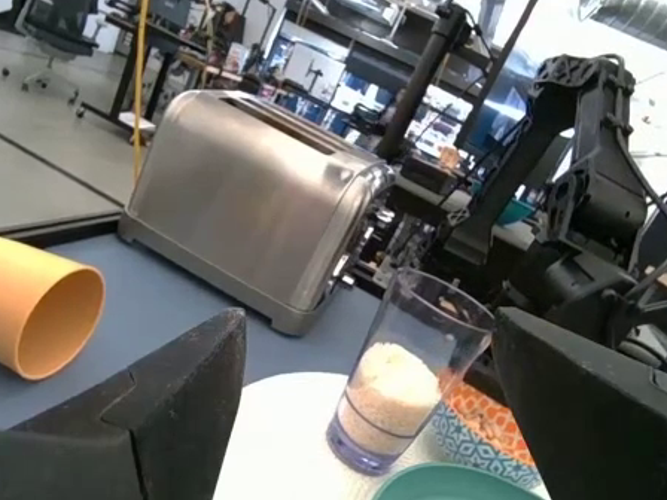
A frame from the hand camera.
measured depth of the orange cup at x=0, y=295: 29.0 cm.
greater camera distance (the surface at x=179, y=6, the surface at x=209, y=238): The surface at x=179, y=6.
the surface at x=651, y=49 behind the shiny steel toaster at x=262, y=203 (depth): 369.5 cm.
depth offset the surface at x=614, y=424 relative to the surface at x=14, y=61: -460.5 cm.
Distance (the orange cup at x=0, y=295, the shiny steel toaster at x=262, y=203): 26.2 cm.
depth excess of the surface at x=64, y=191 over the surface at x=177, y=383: 279.3 cm.
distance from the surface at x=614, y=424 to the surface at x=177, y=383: 6.3 cm.
